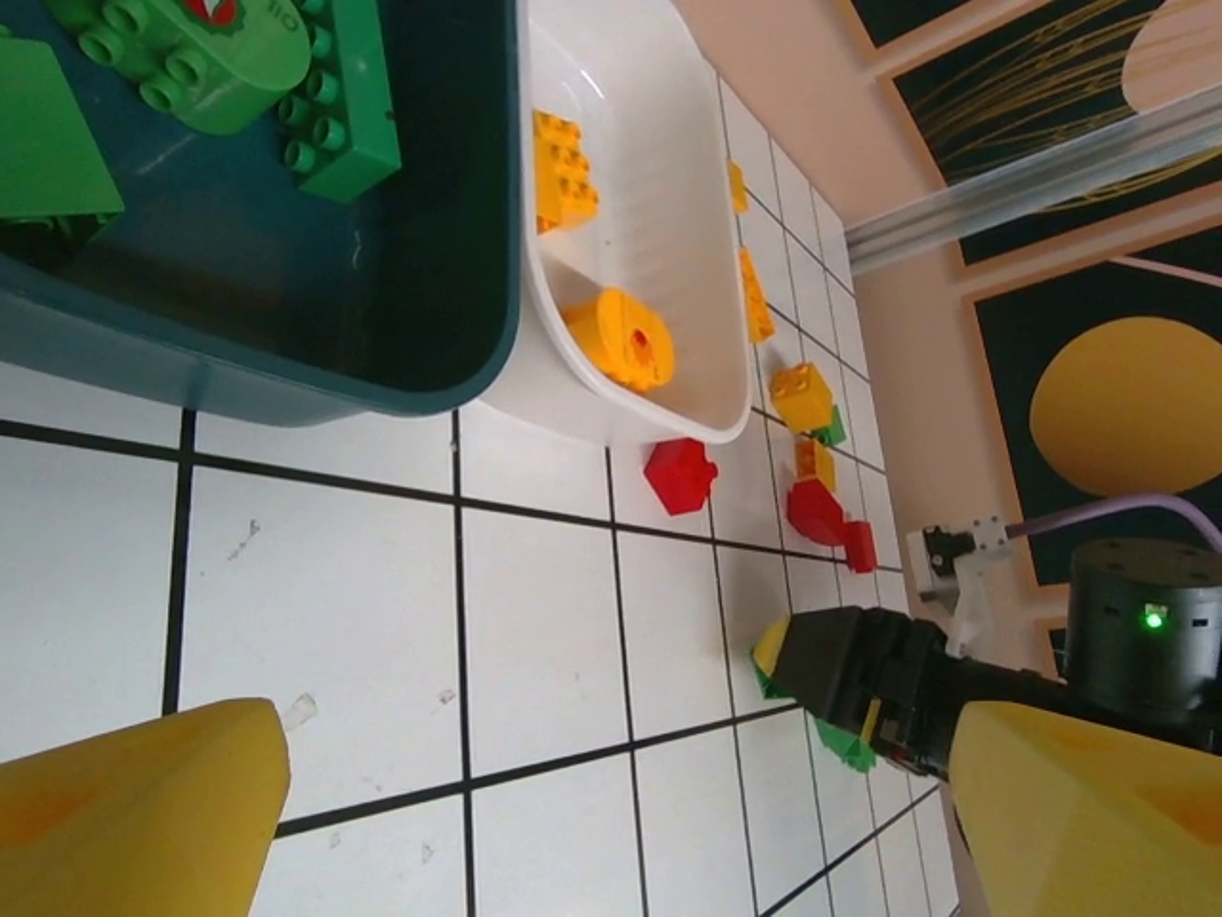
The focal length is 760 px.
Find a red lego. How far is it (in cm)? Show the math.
Position in the image: (680, 476)
Endpoints: (655, 492), (706, 459)
Size in pixels = √((706 - 655)² + (492 - 459)²) = 61 px
Physical size ≈ 3.3 cm
Distance from the camera = focal length · physical size / size in pixels = 760 · 3.3 / 61 = 41.1 cm
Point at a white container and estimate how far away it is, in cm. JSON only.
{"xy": [617, 67], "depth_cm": 41.1}
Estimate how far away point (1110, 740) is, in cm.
7.9
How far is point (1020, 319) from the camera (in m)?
0.784
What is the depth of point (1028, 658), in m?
0.721
